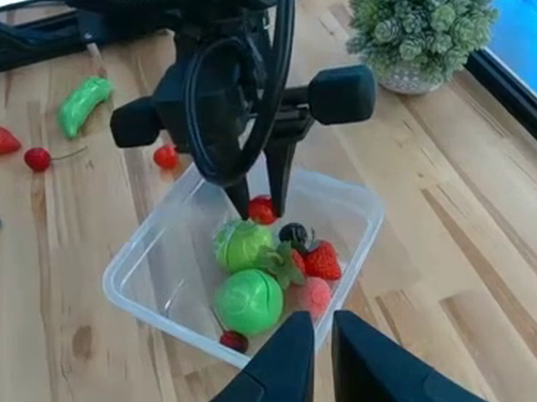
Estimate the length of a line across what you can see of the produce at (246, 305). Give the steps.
Real span ≈ 5.3 cm
Endpoints: (225, 327), (273, 279)
Span in the image = √((273 − 225)² + (327 − 279)²) = 68 px
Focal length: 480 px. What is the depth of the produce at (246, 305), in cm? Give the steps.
Depth = focal length × real span / span in the image = 480 × 5.3 / 68 = 37.4 cm
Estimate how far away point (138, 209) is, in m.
0.489
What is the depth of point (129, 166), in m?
0.528
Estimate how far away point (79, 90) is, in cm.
58.1
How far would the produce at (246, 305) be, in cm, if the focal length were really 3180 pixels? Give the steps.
Depth = focal length × real span / span in the image = 3180 × 5.3 / 68 = 247.9 cm
